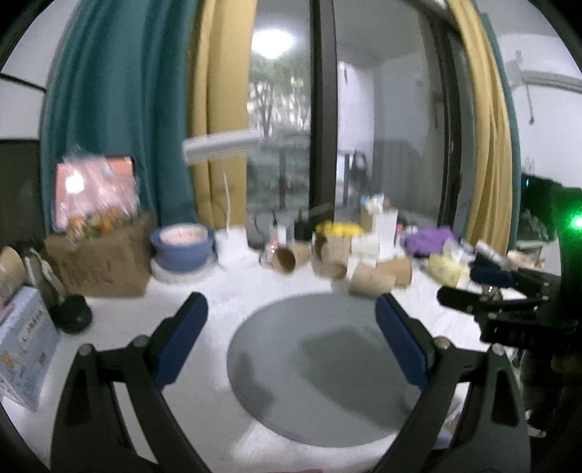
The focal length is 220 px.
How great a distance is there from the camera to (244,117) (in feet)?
1.612

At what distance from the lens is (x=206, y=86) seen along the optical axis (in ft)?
1.368

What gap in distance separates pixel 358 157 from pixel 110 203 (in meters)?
0.811

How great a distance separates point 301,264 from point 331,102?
529mm

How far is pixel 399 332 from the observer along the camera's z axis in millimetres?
84

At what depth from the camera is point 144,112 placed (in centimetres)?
43.3

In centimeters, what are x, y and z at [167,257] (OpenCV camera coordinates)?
(-26.9, 4.8, 43.9)

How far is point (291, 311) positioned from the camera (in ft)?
1.288

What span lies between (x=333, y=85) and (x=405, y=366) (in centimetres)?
78.4

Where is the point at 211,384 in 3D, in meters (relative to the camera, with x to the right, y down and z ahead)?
(-0.100, 0.191, 0.226)

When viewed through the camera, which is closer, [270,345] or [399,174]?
[270,345]

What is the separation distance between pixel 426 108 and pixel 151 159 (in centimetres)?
121.6

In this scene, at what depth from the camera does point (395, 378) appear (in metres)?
0.232

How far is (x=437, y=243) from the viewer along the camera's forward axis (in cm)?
60.2

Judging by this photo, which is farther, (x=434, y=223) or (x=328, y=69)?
(x=434, y=223)

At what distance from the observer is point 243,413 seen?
192mm

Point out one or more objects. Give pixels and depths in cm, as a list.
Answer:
- mat (320,368): 26.5 cm

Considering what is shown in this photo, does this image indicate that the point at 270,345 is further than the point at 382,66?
No
